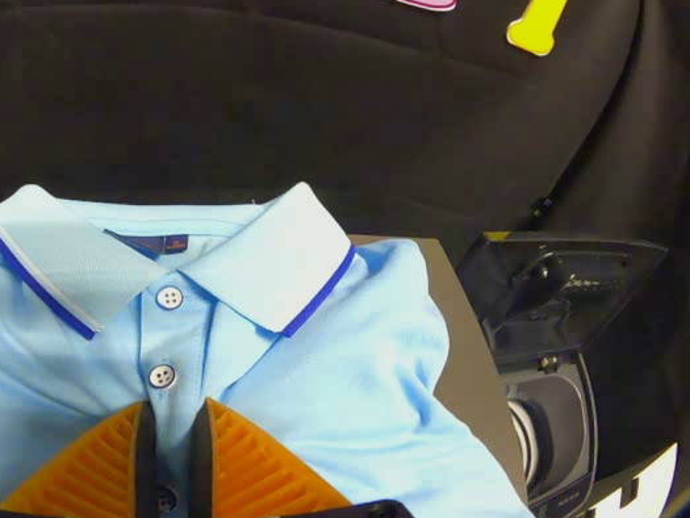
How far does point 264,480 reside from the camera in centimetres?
9.4

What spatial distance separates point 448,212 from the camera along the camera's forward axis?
3.313 ft

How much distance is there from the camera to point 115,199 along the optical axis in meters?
0.673

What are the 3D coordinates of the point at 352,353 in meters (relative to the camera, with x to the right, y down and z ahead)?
(0.005, 0.045, 0.181)

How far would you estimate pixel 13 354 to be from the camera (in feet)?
0.426

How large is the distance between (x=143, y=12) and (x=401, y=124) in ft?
1.606

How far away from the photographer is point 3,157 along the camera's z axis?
50.5 centimetres

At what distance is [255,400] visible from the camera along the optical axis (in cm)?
15.1

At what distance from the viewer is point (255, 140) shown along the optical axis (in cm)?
68.7

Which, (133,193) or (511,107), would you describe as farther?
(511,107)

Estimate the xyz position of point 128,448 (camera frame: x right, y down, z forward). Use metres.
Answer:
(-0.054, 0.062, 0.097)

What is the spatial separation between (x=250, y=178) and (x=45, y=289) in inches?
24.86

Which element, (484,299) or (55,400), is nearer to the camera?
(55,400)

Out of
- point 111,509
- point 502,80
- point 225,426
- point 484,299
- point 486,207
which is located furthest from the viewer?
point 486,207

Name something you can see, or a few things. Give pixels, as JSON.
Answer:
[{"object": "dark washing machine", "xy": [557, 427]}]

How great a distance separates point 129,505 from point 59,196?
0.728m

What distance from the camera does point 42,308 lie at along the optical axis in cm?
14.7

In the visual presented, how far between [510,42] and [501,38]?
28 mm
